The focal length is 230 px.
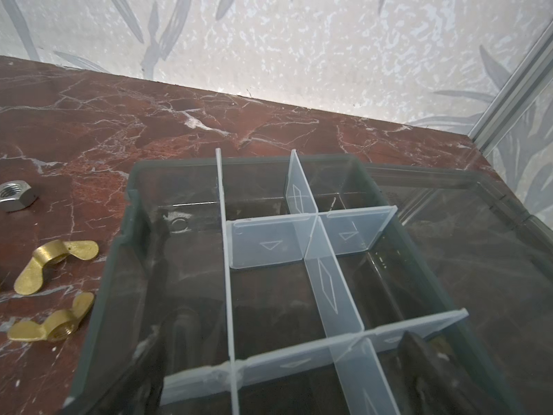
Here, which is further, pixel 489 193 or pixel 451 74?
pixel 451 74

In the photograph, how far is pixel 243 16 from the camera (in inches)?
14.01

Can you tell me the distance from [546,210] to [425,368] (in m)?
0.392

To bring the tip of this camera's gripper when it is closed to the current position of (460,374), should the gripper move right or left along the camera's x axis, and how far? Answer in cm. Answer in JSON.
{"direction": "right", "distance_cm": 5.4}

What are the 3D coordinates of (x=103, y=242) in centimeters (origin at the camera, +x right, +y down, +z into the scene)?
(-14.2, 2.7, 19.4)

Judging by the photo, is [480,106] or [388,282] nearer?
[388,282]

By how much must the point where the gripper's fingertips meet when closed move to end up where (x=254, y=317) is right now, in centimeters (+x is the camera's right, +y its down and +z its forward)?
(-1.6, 2.2, 7.3)

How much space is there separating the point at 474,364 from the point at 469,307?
8.5cm

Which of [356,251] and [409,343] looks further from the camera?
[356,251]

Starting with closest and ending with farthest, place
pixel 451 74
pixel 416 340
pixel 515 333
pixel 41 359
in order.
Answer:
pixel 416 340 < pixel 41 359 < pixel 515 333 < pixel 451 74

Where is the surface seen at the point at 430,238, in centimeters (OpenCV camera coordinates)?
(15.7, 2.9, 23.5)

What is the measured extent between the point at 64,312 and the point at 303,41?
414 millimetres

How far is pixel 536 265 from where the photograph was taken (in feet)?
0.745

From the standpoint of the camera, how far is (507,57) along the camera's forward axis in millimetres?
347

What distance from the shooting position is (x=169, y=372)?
142 mm

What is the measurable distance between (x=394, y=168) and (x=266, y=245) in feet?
0.733

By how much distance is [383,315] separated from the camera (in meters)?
0.178

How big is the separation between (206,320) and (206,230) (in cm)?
7.2

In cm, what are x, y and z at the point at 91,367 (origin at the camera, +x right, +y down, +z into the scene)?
(-8.2, 6.7, 10.5)

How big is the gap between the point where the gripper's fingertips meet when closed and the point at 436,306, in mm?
112

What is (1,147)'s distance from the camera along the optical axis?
25.4cm

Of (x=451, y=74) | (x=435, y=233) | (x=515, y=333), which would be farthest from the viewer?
(x=451, y=74)

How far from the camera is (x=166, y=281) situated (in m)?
0.177

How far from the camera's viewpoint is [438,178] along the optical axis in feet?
0.994

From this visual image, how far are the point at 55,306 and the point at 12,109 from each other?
29.2 cm

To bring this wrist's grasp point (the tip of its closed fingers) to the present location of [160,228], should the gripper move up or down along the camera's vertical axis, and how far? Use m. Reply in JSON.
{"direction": "up", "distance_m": 0.034}

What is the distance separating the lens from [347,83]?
1.304 feet
